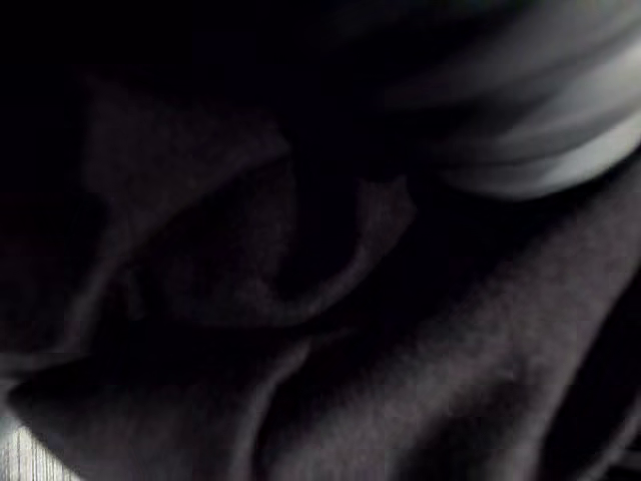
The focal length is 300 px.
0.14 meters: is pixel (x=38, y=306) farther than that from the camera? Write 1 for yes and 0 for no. 0
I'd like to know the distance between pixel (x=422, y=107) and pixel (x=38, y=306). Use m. Around 0.096 meters
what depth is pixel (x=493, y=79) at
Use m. Around 0.068 meters
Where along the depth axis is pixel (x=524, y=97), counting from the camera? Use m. Around 0.071 meters
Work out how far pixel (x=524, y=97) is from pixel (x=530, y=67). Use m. Around 0.007 meters
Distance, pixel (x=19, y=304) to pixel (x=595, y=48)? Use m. Around 0.139 meters
